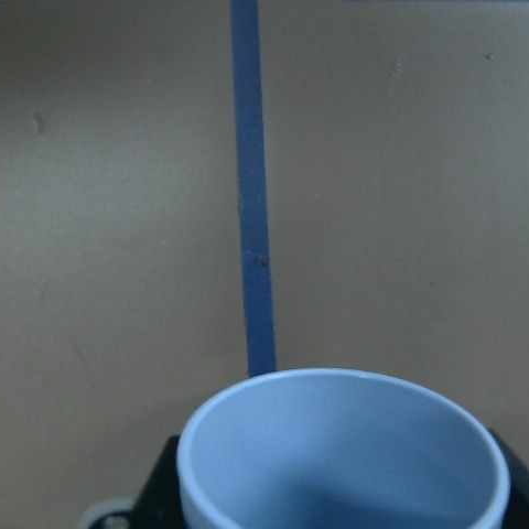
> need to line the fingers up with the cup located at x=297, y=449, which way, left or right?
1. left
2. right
1
